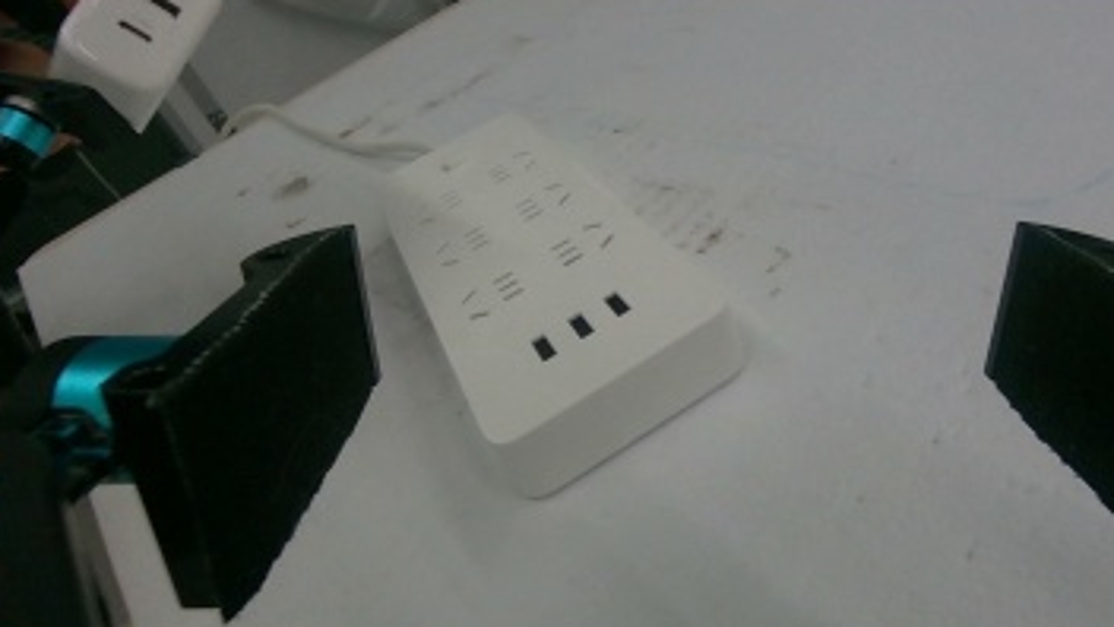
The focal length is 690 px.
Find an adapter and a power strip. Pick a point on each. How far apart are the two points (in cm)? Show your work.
Adapter: pixel (137, 20), depth: about 19.9 cm
Power strip: pixel (568, 299), depth: about 23.9 cm
Difference across the image: about 14.7 cm
Depth difference = 23.9 - 19.9 = 4.0 cm
Total distance = sqrt(difference across the image^2 + depth difference^2) = sqrt(14.7^2 + 4.0^2) = 15.2 cm
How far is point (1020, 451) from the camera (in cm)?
18.4
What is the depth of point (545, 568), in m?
0.200
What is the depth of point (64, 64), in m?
0.193
